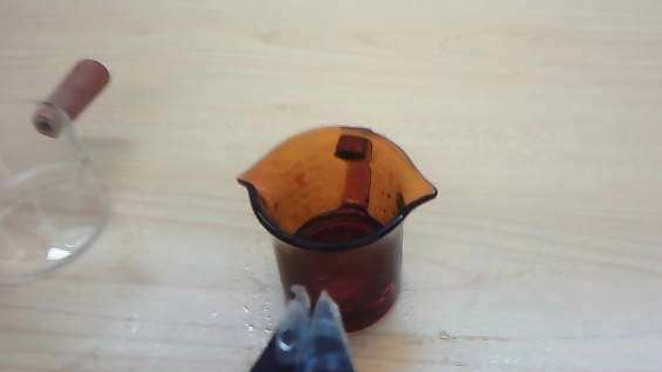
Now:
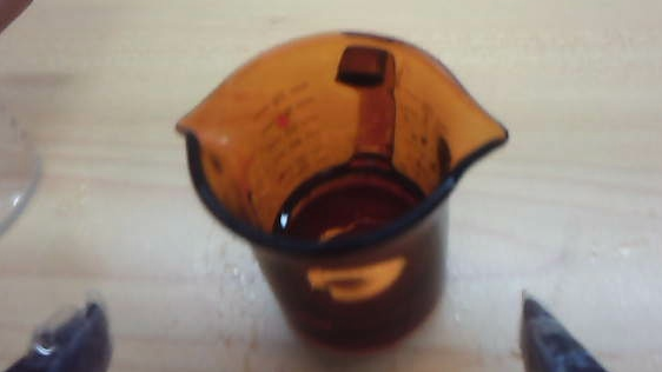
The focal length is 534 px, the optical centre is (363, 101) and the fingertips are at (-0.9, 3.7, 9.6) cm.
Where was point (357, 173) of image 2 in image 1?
[343, 217]
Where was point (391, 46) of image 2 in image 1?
[370, 136]
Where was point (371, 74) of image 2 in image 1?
[357, 153]
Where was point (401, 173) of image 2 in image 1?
[373, 217]
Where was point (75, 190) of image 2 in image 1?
[136, 224]
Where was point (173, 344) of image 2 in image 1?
[212, 326]
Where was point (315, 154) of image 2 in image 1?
[317, 202]
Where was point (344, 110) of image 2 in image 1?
[338, 174]
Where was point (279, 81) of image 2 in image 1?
[299, 154]
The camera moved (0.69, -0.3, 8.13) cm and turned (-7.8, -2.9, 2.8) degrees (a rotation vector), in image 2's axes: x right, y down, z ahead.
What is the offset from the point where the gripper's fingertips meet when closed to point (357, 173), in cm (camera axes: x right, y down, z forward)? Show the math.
Match in image 1: (343, 217)
Lens distortion: small
Corrected for the turn = (343, 217) rotated by (7.8, 2.9, -2.8) degrees = (374, 143)
Disparity in y = 143 − 173 = -30 px
Pixels from centre = 143 − 101 = 42 px
Depth = (focal length × move down − pixels from centre × move ahead) / disparity = (534 × (-0.3) − 42 × 8.13) / (-30) = (-160.2 − 341.46) / (-30) = -501.66 / (-30) = 16.7 cm
Right of the camera = (x − centre x) × depth / focal length = (357 − 363) × 16.7 / 534 = -0.2 cm
Down from the camera = (y − centre y) × depth / focal length = (173 − 101) × 16.7 / 534 = 2.3 cm
Offset = (right, down, depth) − fingertips = (-0.2, 2.3, 16.7) − (-0.9, 3.7, 9.6) = (0.7, -1.4, 7.1) cm
If I closed now, would that point be between the fingertips? no
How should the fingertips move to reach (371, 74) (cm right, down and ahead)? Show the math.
Match in image 1: (357, 153)
Lens distortion: small
Corrected for the turn = (357, 153) rotated by (7.8, 2.9, -2.8) degrees = (385, 80)
Disparity in x = 385 − 371 = 14 px
Pixels from centre = 385 − 363 = 22 px
Depth = (focal length × move right − pixels from centre × move ahead) / disparity = (534 × 0.69 − 22 × 8.13) / 14 = (368.46 − 178.86) / 14 = 189.6 / 14 = 13.5 cm
Right of the camera = (x − centre x) × depth / focal length = (371 − 363) × 13.5 / 534 = 0.2 cm
Down from the camera = (y − centre y) × depth / focal length = (74 − 101) × 13.5 / 534 = -0.7 cm
Offset = (right, down, depth) − fingertips = (0.2, -0.7, 13.5) − (-0.9, 3.7, 9.6) = (1.1, -4.4, 3.9) cm
If I closed now, would that point be between the fingertips? no
